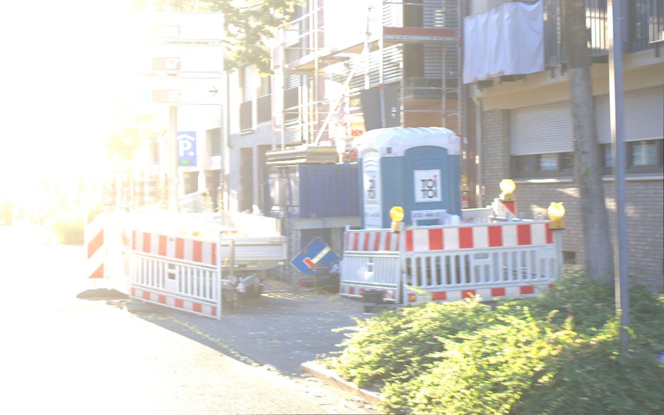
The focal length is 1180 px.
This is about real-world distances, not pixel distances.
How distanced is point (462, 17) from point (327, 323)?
1124 cm

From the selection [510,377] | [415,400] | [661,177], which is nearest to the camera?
[510,377]

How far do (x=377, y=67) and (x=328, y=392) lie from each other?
46.5 ft

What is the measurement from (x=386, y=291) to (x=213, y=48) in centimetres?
725

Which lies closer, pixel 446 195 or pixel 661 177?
pixel 446 195

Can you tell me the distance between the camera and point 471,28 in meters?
22.6

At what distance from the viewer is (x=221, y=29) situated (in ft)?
68.6

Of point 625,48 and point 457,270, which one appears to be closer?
point 457,270

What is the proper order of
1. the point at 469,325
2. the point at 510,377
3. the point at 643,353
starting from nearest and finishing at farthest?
the point at 510,377, the point at 643,353, the point at 469,325

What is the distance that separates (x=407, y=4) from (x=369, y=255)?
7383 mm

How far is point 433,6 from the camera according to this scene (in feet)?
73.4

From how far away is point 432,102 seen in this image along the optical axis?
2413 cm

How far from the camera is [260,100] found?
3921 centimetres

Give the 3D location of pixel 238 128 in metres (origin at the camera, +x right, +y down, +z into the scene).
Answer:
(-3.24, -2.62, 41.93)

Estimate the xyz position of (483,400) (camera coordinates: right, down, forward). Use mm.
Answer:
(878, 1119, 6771)

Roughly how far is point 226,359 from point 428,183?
5761 millimetres

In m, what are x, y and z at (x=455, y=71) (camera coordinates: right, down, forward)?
(2.46, -2.56, 23.18)

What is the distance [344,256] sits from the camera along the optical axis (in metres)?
18.0

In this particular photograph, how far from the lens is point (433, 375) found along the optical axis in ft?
27.2

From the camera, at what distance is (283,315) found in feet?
47.3

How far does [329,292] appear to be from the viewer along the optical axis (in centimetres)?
1729

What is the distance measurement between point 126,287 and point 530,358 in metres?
10.8

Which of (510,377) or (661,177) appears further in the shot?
(661,177)
